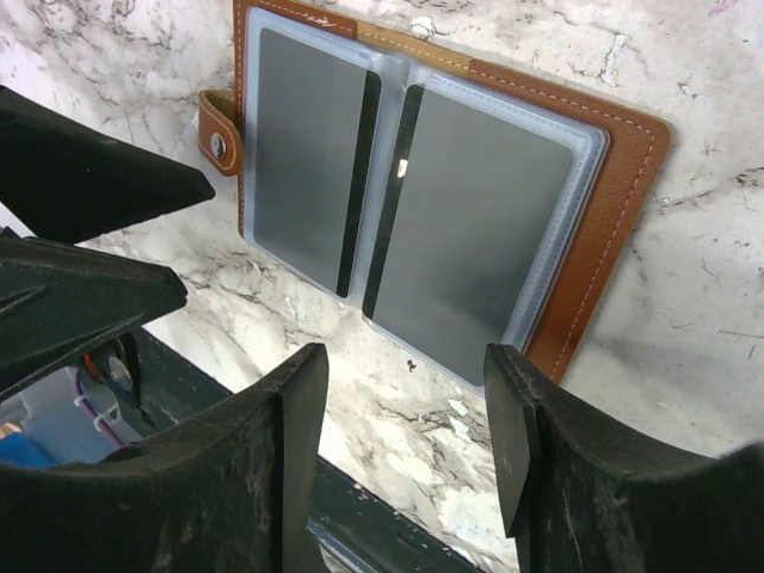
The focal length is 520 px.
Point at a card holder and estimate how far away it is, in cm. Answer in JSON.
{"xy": [447, 178], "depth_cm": 15.3}
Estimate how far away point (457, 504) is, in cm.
22.7
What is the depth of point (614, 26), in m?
0.12
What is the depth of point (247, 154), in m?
0.20
